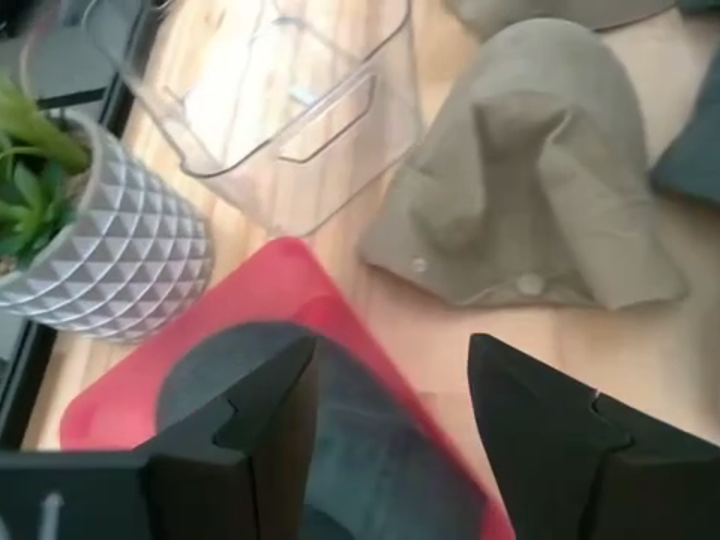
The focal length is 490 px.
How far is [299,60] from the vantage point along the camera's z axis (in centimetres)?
45.8

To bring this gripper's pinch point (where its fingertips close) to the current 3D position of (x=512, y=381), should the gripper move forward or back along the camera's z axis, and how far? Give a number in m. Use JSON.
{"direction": "back", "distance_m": 0.029}

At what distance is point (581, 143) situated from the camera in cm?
26.8

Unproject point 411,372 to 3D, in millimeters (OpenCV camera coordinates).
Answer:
(33, 65, 308)

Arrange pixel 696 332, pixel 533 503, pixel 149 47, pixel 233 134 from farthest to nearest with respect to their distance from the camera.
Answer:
1. pixel 149 47
2. pixel 233 134
3. pixel 696 332
4. pixel 533 503

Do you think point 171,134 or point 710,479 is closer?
point 710,479

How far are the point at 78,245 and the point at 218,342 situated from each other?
0.098m

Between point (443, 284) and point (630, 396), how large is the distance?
119 mm

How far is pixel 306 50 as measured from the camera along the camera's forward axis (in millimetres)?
461

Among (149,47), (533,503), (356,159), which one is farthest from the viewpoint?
(149,47)

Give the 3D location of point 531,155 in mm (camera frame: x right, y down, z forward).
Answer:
(101, -67, 287)

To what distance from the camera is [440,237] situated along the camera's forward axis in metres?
0.291

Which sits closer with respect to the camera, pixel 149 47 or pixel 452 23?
pixel 452 23

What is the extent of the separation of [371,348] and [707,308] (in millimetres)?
194

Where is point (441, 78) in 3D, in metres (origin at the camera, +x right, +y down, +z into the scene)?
(0.066, -0.156, 0.398)

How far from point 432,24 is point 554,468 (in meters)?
0.432

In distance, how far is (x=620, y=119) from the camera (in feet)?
0.974

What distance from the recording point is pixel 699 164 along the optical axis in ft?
0.908

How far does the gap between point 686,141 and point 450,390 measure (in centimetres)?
20.2

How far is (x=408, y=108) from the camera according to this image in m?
0.377

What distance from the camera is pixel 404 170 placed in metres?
0.322

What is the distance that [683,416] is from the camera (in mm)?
257

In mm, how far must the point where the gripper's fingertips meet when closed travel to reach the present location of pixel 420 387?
202

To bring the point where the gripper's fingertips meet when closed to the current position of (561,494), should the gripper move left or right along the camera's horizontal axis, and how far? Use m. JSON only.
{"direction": "right", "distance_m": 0.020}

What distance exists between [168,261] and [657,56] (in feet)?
1.232

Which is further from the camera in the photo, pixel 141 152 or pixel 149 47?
pixel 149 47

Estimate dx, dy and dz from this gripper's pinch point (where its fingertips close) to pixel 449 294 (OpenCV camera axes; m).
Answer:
(0.046, -0.005, 0.189)
